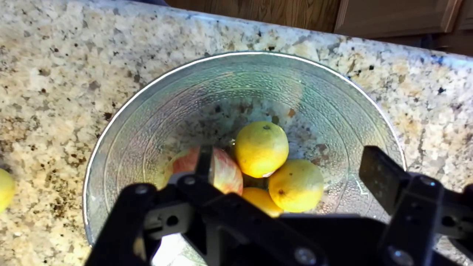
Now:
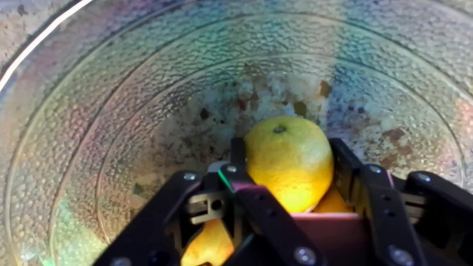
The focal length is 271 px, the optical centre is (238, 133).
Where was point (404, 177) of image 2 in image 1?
[321, 172]
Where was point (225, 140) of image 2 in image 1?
[226, 127]
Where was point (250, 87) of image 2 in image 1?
[250, 100]
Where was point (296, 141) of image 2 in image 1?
[274, 136]
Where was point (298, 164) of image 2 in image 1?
[272, 147]
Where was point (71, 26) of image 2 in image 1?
[198, 64]
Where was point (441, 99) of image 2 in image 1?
[345, 134]
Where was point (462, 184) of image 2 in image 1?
[348, 182]
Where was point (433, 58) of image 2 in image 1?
[344, 115]
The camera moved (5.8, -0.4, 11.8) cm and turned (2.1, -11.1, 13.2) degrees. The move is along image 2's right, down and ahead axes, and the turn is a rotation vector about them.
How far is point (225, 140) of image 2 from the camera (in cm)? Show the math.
Match in image 1: (226, 127)
Lens distortion: small
Corrected for the turn = (226, 127) rotated by (-2.1, 11.1, -13.2) degrees = (278, 134)
Disparity in x = 278 - 225 = 53 px
Pixels from centre = 278 - 238 = 40 px
Depth = (focal length * move right - pixels from centre * move ahead) / disparity = (271 * 5.8 - 40 * 11.8) / 53 = (1571.8 - 472) / 53 = 1099.8 / 53 = 20.8 cm
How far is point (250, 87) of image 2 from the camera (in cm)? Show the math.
Match in image 1: (250, 100)
Lens distortion: small
Corrected for the turn = (250, 100) rotated by (-2.1, 11.1, -13.2) degrees = (296, 101)
Disparity in x = 296 - 250 = 46 px
Pixels from centre = 296 - 238 = 58 px
Depth = (focal length * move right - pixels from centre * move ahead) / disparity = (271 * 5.8 - 58 * 11.8) / 46 = (1571.8 - 684.4) / 46 = 887.4 / 46 = 19.3 cm
